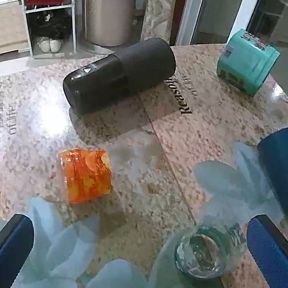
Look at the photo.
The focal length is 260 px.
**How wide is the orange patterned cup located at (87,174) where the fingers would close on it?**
approx. 5.4 cm

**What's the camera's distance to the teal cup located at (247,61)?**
approx. 41.2 cm

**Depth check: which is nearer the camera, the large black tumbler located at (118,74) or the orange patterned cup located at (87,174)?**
the orange patterned cup

